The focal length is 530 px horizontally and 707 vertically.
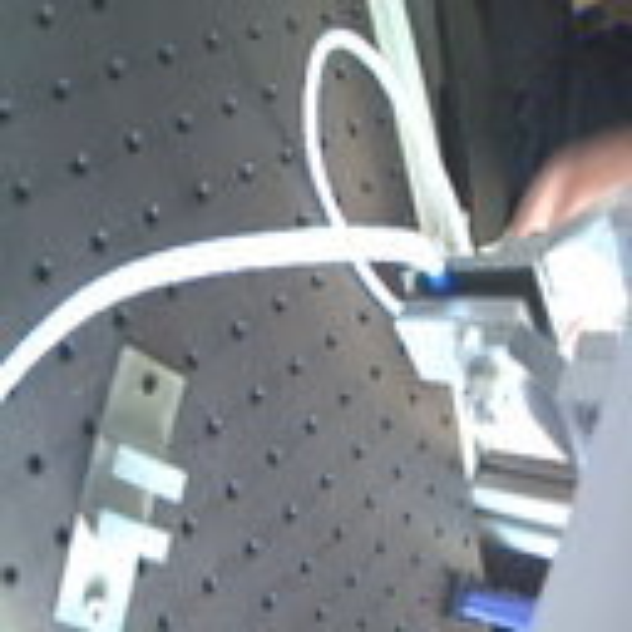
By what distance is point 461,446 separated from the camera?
340mm

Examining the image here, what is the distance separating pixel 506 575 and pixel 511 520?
0.674ft

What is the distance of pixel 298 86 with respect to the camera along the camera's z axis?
0.257 meters

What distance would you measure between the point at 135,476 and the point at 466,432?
0.849 feet

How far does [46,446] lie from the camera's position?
0.594ft

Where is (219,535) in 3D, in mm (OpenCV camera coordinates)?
(-42, 73, 227)

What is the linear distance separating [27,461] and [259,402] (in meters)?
0.106

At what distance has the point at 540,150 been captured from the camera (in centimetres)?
67.8

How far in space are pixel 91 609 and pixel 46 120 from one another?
0.473 ft

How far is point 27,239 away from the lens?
0.178m

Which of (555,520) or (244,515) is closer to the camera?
(244,515)

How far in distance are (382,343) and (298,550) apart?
98 mm

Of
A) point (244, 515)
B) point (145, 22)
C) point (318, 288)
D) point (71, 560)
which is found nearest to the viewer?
point (71, 560)

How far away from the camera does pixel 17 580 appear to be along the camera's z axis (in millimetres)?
172

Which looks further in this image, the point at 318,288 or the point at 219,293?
the point at 318,288

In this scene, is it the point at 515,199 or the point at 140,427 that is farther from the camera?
the point at 515,199

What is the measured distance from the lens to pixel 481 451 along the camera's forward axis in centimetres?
38.2

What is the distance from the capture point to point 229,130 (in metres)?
0.232

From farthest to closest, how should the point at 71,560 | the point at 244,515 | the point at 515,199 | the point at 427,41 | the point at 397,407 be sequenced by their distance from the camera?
the point at 515,199
the point at 427,41
the point at 397,407
the point at 244,515
the point at 71,560

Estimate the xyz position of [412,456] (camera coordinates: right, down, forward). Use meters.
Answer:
(0.060, 0.062, 0.308)

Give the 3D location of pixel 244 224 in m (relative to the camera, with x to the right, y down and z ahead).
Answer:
(-0.031, -0.033, 0.237)

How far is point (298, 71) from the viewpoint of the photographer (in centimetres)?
25.7

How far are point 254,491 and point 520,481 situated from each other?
0.667ft
